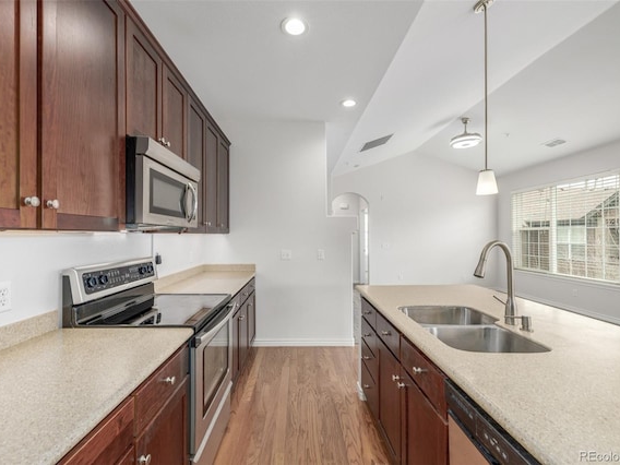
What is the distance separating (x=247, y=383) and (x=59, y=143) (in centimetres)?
235

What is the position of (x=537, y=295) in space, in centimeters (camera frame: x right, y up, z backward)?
(450, -124, -608)

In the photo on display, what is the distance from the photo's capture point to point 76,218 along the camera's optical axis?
106 centimetres

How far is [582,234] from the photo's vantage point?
5223 mm

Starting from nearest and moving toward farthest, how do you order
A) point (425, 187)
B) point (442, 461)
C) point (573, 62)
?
point (442, 461) < point (573, 62) < point (425, 187)

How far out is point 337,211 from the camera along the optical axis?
7.97 m

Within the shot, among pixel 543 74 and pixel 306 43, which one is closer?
pixel 306 43

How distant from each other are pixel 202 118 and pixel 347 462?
2.70 meters

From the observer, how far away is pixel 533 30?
2.56 meters

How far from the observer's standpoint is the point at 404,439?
144 centimetres

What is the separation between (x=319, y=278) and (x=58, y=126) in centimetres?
287

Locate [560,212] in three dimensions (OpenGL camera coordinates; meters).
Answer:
(4.57, 0.37, -5.63)

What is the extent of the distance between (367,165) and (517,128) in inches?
110

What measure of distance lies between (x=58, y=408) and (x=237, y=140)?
10.4 feet

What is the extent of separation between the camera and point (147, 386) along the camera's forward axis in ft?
3.24

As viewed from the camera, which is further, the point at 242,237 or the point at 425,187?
the point at 425,187

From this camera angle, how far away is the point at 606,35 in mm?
2849

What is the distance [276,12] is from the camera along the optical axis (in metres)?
1.63

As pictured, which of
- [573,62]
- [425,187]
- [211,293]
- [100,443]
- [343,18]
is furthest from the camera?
[425,187]

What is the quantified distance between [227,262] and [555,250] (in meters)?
6.02

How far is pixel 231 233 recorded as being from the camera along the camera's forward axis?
3.47m

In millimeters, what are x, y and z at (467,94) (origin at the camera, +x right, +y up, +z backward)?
(1864, 1641, -3610)
